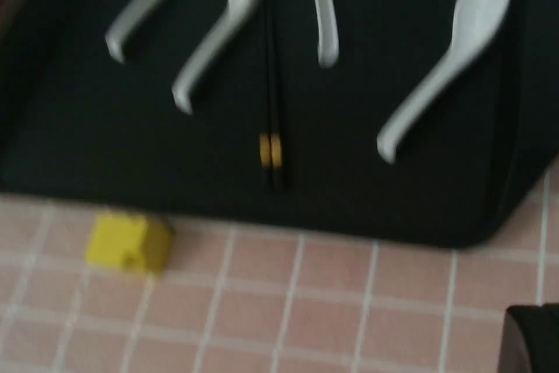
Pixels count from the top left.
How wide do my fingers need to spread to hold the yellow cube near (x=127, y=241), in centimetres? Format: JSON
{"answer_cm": 5.3}
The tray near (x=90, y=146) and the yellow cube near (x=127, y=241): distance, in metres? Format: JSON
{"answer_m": 0.111}
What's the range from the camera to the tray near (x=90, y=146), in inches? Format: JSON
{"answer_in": 16.2}
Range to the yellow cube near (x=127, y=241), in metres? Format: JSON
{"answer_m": 0.346}
